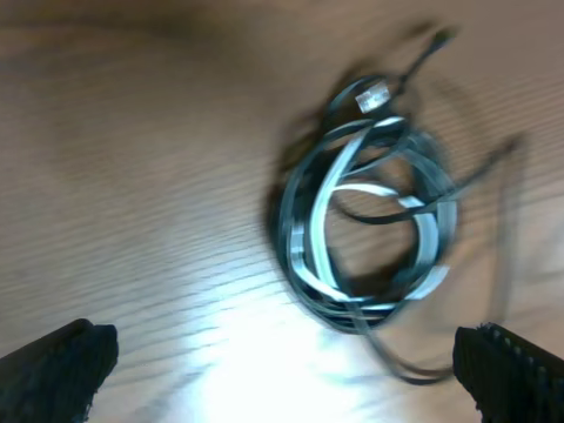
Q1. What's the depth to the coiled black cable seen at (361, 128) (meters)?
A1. Around 0.230 meters.

